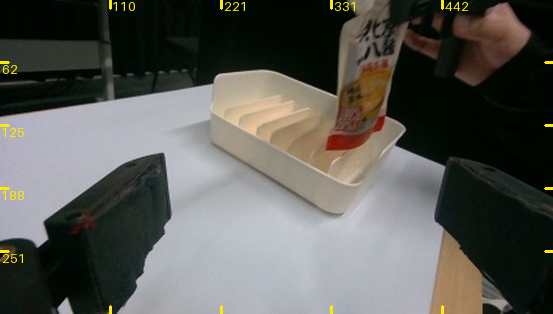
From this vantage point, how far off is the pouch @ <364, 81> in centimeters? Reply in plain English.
From the lens, the pouch @ <364, 81> is about 27.5 centimetres away.

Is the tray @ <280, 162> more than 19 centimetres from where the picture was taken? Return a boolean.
True

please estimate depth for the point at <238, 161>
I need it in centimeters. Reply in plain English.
In camera coordinates, the point at <238, 161> has a depth of 38.0 centimetres.

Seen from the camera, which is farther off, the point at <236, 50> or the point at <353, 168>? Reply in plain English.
Between the point at <236, 50> and the point at <353, 168>, the object deeper in the scene is the point at <236, 50>.

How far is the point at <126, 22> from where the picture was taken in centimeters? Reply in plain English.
Relative to the camera, the point at <126, 22> sits at a depth of 208.8 centimetres.

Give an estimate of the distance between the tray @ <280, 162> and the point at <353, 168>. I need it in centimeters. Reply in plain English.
Between the tray @ <280, 162> and the point at <353, 168>, the distance is 10.6 centimetres.

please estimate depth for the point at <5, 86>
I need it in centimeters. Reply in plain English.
The depth of the point at <5, 86> is 170.4 centimetres.

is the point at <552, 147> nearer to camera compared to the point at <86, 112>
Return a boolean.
True

